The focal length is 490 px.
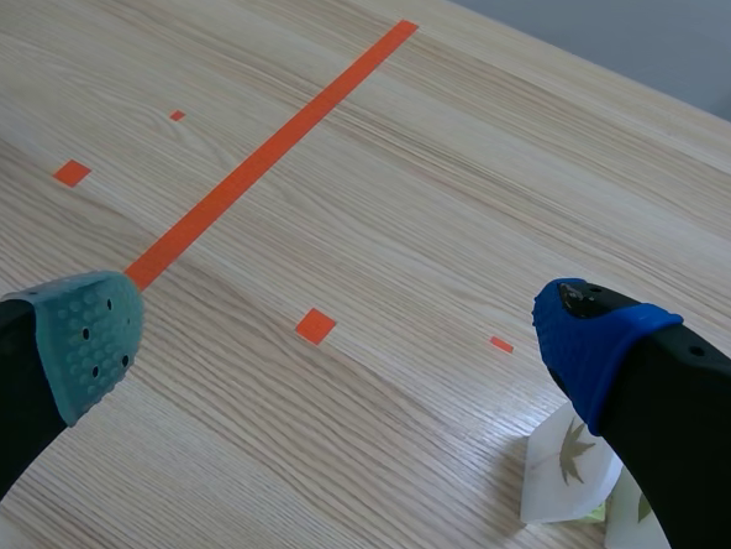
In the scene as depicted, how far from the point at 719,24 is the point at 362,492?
4.244ft

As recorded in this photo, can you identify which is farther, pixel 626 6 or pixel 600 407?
pixel 626 6

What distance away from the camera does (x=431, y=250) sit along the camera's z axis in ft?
1.134

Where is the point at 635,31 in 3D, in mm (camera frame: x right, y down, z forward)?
(601, -541, 1048)

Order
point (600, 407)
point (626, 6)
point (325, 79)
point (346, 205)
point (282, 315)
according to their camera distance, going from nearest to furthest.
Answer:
1. point (600, 407)
2. point (282, 315)
3. point (346, 205)
4. point (325, 79)
5. point (626, 6)

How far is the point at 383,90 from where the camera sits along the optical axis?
428 mm

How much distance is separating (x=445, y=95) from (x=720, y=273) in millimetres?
266

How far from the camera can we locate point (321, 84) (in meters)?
0.425

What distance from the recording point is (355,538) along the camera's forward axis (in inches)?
9.88

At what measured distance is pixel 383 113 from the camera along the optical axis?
413 mm

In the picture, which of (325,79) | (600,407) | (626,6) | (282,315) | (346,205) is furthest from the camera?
(626,6)

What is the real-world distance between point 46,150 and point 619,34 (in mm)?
1148

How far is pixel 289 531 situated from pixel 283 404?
0.219 feet

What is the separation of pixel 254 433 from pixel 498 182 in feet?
0.851

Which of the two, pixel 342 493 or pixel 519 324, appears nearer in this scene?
pixel 342 493

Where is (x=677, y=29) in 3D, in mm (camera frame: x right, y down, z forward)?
(697, -549, 1048)

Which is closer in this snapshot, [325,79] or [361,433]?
[361,433]

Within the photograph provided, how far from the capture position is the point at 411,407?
0.944 feet

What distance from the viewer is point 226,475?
0.261 metres

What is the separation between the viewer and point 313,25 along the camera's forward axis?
46.8 cm

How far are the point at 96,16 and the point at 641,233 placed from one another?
0.511 m

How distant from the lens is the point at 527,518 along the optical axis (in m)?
0.253

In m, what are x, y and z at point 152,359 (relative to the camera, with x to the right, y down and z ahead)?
(-0.127, 0.050, 0.290)
